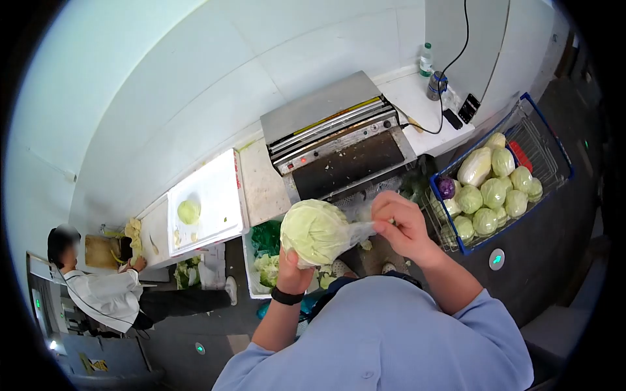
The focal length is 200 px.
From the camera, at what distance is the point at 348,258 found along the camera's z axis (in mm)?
1368

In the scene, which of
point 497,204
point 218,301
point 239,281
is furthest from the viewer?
point 239,281

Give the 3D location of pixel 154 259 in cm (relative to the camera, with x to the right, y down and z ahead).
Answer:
(-110.8, 48.7, 102.5)

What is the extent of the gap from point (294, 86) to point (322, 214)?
66.5cm

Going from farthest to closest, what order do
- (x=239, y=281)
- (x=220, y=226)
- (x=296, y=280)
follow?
(x=239, y=281), (x=220, y=226), (x=296, y=280)

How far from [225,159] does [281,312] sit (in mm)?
854

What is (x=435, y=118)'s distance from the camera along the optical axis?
2.397 feet

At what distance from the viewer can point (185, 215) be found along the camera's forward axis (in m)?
0.864

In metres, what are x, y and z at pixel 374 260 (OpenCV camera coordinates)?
(0.447, 0.498, 1.320)

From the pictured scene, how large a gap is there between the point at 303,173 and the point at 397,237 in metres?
0.508

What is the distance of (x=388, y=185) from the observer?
1.140 m

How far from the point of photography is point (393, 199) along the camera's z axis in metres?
0.264

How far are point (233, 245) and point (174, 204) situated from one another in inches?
33.18

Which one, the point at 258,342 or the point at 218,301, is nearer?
the point at 258,342

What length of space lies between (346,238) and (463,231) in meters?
0.637

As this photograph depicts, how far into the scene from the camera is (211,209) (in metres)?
0.940

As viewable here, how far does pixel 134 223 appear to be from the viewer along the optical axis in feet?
3.935

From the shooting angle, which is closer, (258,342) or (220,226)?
(258,342)

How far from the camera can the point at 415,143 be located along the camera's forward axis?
718 mm

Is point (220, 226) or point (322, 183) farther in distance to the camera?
point (220, 226)

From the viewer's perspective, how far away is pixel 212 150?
1.016 metres

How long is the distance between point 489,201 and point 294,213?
30.71 inches

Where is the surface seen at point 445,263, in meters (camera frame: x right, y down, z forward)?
(0.229, 0.125, 0.270)
